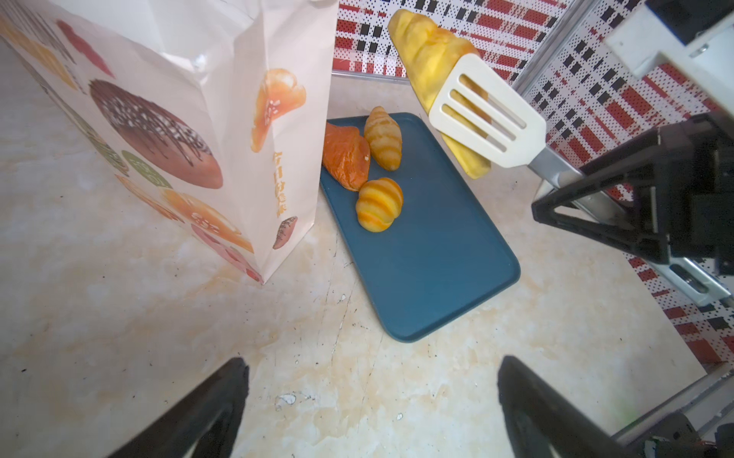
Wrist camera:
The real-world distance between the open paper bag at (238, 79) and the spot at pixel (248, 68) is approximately 0.4 inches.
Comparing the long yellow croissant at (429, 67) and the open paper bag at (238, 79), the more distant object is the long yellow croissant.
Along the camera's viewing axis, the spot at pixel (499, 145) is 8.1 inches out.
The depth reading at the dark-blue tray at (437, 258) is 16.0 inches.
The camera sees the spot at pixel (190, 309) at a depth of 11.3 inches.
